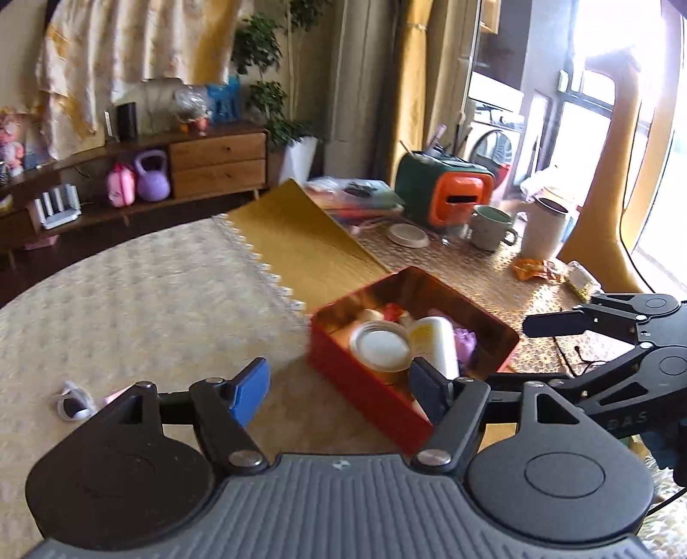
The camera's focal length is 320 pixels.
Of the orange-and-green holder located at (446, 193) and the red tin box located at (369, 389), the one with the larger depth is the orange-and-green holder.
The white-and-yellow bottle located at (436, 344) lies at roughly 29.8 cm from the camera.
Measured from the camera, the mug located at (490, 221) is 58.2 cm away.
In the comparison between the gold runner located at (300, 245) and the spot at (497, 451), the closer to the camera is the spot at (497, 451).
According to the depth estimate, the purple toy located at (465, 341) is 32.9 cm from the camera.
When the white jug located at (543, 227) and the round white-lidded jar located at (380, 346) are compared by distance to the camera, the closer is the round white-lidded jar.
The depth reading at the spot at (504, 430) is 29.5 cm.
